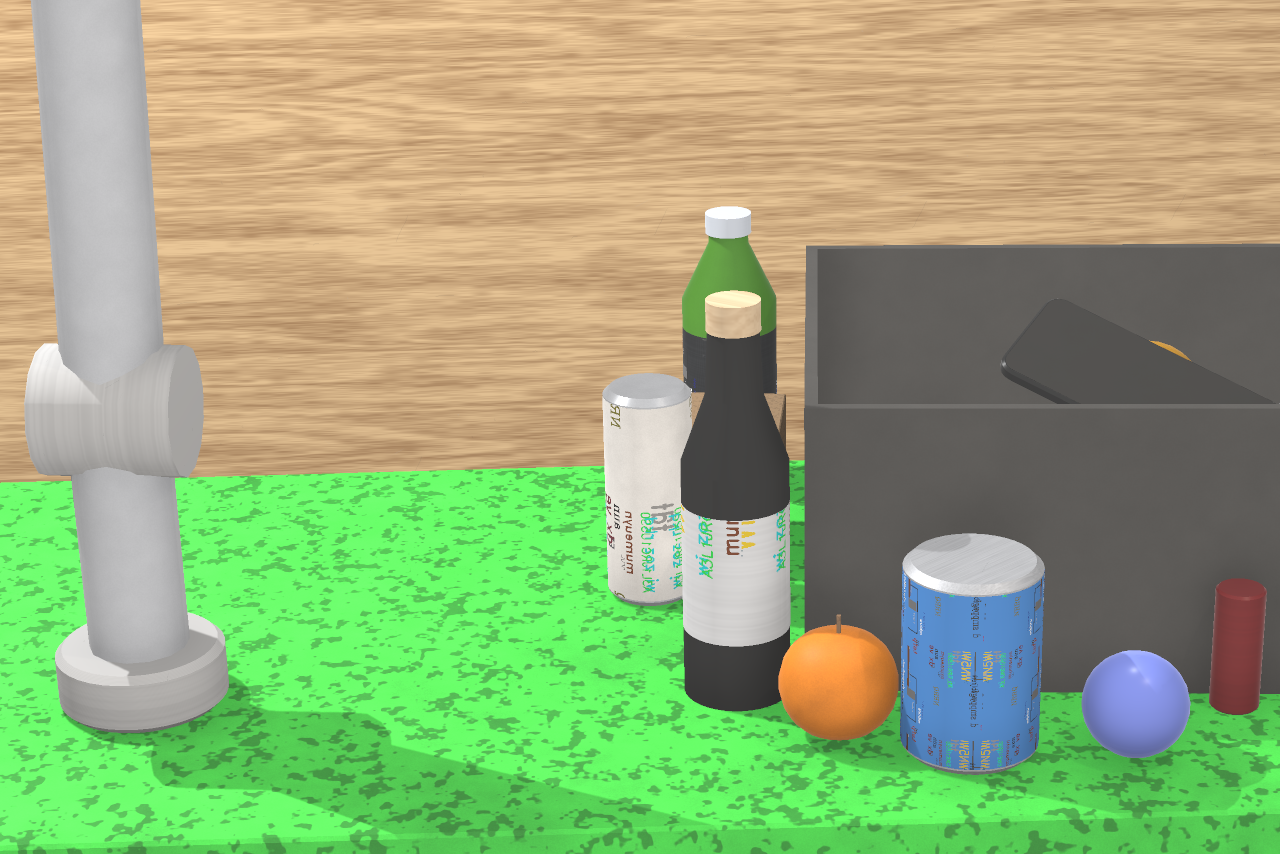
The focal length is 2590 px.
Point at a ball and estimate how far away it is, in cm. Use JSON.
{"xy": [1135, 704], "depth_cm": 134.7}
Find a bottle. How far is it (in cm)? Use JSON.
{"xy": [735, 522], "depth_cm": 139.9}
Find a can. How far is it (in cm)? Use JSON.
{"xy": [971, 653], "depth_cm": 133.6}
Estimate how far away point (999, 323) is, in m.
1.68
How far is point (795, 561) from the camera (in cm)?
162.8
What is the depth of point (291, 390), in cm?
208.4
